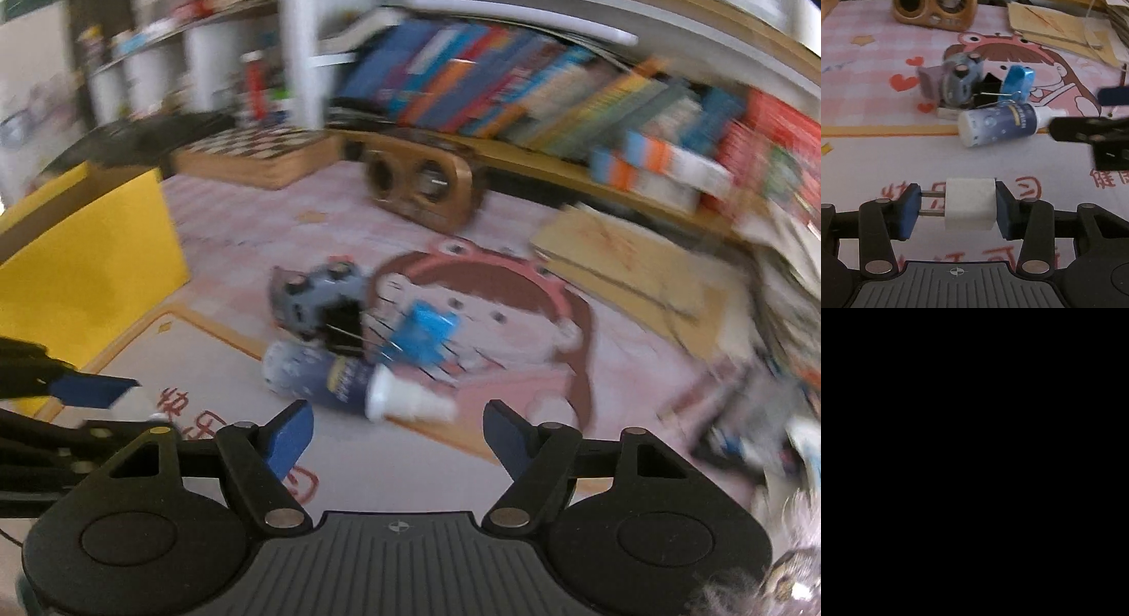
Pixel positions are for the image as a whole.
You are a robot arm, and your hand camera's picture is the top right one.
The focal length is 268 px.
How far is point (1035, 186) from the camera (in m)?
0.227
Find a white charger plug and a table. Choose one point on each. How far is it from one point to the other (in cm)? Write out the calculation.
White charger plug: pixel (970, 208), depth ≈ 13.1 cm
Table: pixel (871, 77), depth ≈ 30.7 cm
Offset in the image plane ≈ 14.8 cm
Depth offset = 30.7 - 13.1 = 17.6 cm
Distance = √(offset in the image plane² + depth offset²) = √(14.8² + 17.6²) = 23.0 cm
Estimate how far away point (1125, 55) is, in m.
0.441
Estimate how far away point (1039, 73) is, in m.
0.354
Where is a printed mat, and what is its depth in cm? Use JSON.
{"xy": [1047, 163], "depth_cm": 24.6}
